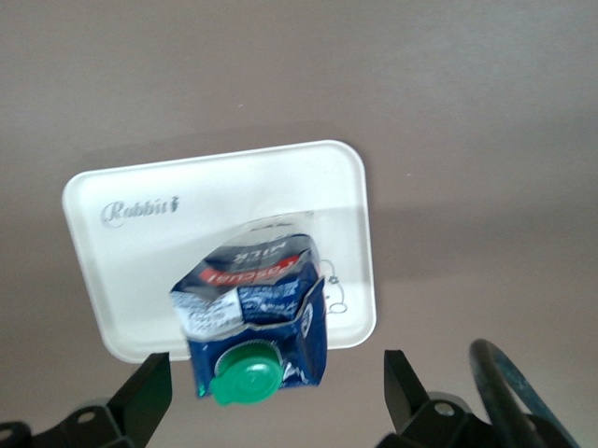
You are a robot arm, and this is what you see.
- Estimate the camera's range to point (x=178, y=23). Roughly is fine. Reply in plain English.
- It's about 33 centimeters away.
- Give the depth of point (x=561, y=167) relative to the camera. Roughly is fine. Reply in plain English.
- It's roughly 34 centimeters from the lens.
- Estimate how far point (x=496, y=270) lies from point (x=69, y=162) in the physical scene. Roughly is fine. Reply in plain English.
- Somewhere around 45 centimeters.
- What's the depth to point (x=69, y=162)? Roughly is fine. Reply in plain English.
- The depth is 36 centimeters.
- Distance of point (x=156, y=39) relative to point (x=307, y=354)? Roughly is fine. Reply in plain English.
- Roughly 31 centimeters in a straight line.
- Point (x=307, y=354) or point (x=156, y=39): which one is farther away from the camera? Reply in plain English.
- Point (x=156, y=39).
